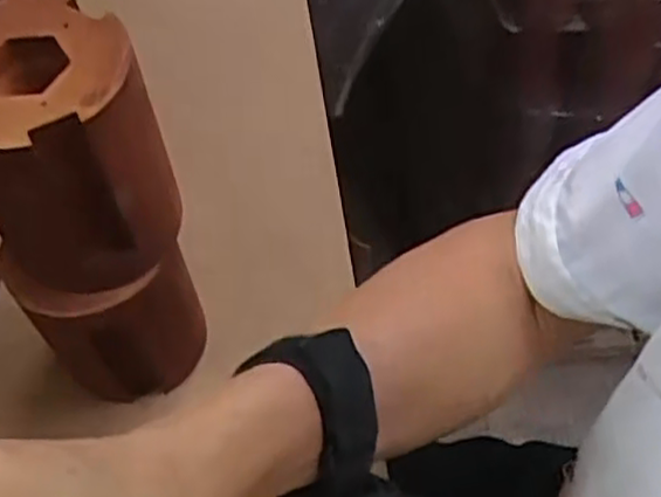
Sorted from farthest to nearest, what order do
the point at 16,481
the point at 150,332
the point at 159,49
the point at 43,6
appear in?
1. the point at 159,49
2. the point at 150,332
3. the point at 43,6
4. the point at 16,481

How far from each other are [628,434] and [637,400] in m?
0.01

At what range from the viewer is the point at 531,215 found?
356 mm

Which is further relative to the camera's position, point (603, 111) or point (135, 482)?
point (603, 111)

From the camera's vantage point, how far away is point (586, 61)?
745mm

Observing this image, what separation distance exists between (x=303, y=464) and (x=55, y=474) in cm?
10.5

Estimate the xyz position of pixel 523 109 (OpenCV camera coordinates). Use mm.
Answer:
(198, -143, 855)

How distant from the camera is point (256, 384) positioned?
28.0 centimetres

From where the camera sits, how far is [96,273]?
0.35 meters

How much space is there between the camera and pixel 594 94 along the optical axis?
780 millimetres

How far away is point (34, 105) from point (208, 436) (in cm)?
13.1

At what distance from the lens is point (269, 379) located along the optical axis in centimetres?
28.5

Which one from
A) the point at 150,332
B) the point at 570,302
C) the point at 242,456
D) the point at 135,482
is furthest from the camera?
the point at 150,332

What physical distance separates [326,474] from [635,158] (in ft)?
0.54

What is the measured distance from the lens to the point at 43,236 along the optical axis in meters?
0.33

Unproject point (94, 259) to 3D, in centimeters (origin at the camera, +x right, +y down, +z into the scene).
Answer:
(-9.9, 0.4, 34.3)

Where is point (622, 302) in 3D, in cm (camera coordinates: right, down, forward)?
(11.6, 2.1, 33.0)

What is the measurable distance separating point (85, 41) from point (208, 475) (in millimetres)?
163

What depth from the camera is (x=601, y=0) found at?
0.69 m

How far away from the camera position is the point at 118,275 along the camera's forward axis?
35.6 cm

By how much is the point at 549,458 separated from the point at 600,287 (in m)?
0.27

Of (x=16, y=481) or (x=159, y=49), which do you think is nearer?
(x=16, y=481)
